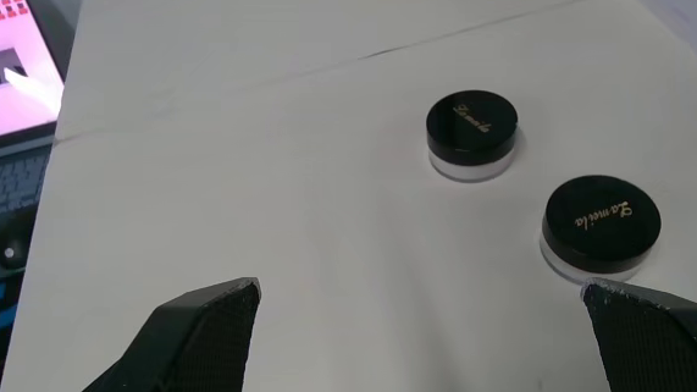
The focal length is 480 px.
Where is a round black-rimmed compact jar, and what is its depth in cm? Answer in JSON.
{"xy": [473, 123], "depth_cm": 28.1}
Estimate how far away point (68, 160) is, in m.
0.376
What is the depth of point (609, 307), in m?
0.091
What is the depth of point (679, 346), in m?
0.070
